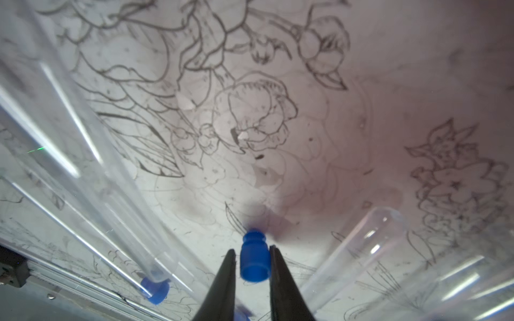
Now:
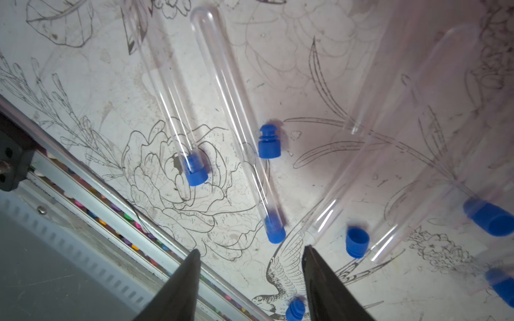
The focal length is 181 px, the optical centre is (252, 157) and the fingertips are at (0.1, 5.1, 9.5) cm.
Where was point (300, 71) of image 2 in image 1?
[222, 225]
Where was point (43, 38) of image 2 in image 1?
out of view
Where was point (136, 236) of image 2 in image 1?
[132, 311]
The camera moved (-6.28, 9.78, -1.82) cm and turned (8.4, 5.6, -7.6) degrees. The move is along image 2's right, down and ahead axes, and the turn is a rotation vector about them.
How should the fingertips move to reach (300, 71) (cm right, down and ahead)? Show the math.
In image 1: (222, 225)
Lens distortion: small
Corrected for the turn = (222, 225) rotated by (-8.4, -5.6, 7.6) degrees = (189, 253)
Disparity in y = 253 - 71 = 182 px
Pixels from centre = 253 - 157 = 96 px
Depth = (focal length * move down - pixels from centre * move ahead) / disparity = (181 * 9.78 - 96 * (-1.82)) / 182 = (1770.18 - (-174.72)) / 182 = 1944.9 / 182 = 10.7 cm
Right of the camera ≈ 2.8 cm
Down from the camera ≈ -4.7 cm
Offset = (right, down, depth) - fingertips = (2.8, -4.7, 10.7) - (0.1, 5.1, 9.5) = (2.7, -9.8, 1.2) cm
Would closing now pinch that exact spot? no
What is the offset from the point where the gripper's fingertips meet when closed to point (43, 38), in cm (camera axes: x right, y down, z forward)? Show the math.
In image 1: out of view, so can't triangulate
Estimated depth ≈ 12.9 cm
Right of the camera ≈ -15.0 cm
Down from the camera ≈ -7.9 cm
Offset = (right, down, depth) - fingertips = (-15.0, -7.9, 12.9) - (0.1, 5.1, 9.5) = (-15.1, -13.0, 3.4) cm
Would closing now pinch that exact spot? no
